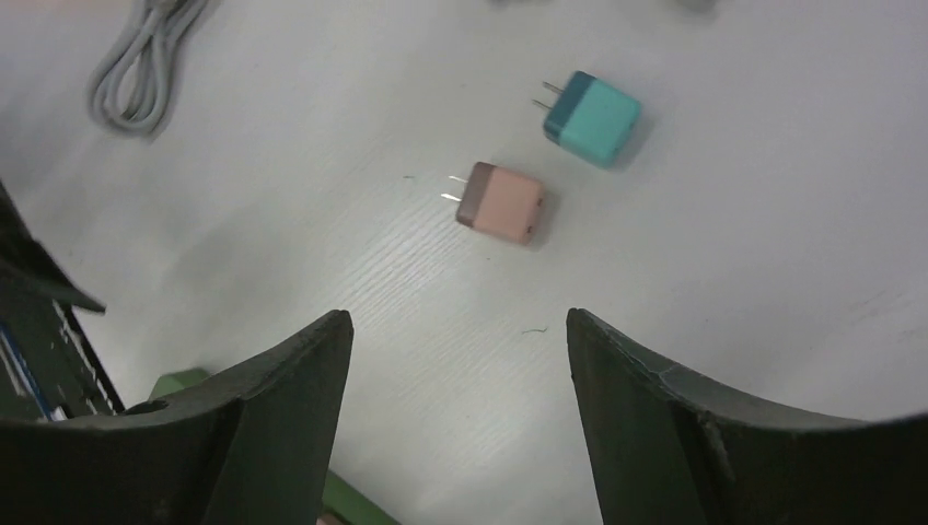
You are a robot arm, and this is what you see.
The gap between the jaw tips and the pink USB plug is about 15 centimeters.
